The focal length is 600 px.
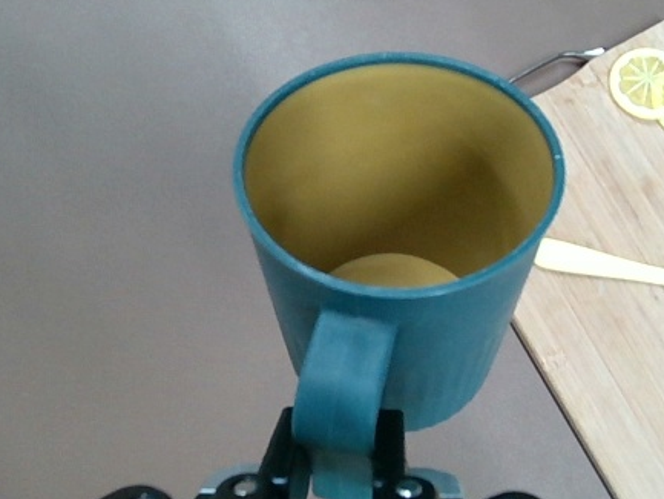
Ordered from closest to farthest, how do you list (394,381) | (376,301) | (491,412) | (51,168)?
(376,301)
(394,381)
(491,412)
(51,168)

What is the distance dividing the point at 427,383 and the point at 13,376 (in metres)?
0.417

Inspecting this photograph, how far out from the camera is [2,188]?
0.498 metres

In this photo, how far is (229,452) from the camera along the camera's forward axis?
0.451m

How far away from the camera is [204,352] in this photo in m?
0.463

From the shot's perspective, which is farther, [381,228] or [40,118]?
[40,118]

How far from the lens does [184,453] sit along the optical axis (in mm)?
454

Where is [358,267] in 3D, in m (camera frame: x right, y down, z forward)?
(0.010, 0.007, 0.232)

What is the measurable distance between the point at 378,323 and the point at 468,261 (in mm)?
87

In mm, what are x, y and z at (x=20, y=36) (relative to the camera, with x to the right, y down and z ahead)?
(-261, -180, 517)

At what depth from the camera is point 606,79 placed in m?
0.450

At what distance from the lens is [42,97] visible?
507 millimetres

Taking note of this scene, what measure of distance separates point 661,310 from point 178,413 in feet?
1.213

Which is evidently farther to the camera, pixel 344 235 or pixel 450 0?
pixel 450 0

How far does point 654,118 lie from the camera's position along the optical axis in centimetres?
43.9

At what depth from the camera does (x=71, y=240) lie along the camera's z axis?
486 mm

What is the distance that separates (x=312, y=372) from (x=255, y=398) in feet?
1.115

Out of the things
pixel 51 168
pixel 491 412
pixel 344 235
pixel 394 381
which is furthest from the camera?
pixel 51 168

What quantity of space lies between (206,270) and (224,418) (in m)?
0.113

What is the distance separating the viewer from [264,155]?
0.547 ft

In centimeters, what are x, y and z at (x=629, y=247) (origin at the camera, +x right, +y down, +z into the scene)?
(22.4, -0.1, 43.1)

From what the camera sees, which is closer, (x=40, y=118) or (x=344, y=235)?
(x=344, y=235)

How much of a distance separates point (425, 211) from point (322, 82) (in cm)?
6.4
